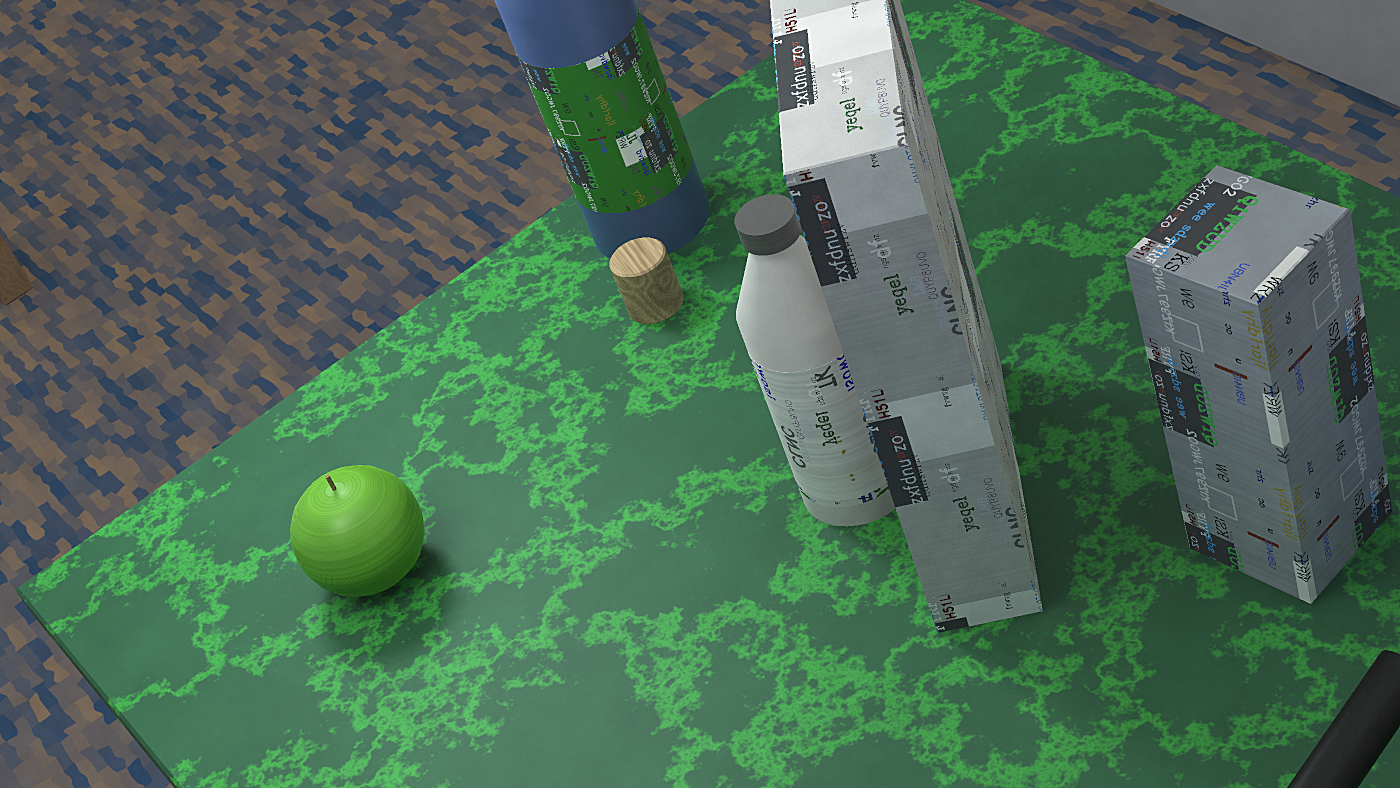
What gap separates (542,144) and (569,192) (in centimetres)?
12.4

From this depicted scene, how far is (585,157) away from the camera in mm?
1431

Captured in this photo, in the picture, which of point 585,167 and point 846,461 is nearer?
point 846,461

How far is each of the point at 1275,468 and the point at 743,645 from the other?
0.954 ft

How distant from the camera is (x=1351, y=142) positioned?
272.1 centimetres

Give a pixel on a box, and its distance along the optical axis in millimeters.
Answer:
(1263, 378), 1053 millimeters

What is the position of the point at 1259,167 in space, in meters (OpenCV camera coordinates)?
(0.319, -0.129, 1.382)

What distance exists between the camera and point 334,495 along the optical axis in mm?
1301

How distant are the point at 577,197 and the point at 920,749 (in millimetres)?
467

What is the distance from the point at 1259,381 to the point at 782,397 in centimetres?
25.7

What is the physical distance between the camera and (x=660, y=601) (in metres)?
1.270

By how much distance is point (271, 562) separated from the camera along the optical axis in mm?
1380

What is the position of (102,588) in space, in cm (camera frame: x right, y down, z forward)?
(-34.7, 11.3, 140.6)

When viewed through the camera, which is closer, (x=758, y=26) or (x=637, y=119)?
(x=637, y=119)

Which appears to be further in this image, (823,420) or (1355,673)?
(823,420)

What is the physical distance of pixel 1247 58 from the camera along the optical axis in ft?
9.454

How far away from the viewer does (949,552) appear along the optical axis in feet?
3.809

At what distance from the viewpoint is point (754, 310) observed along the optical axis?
1187 mm

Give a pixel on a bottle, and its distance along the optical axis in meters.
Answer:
[805,369], 1.195 meters
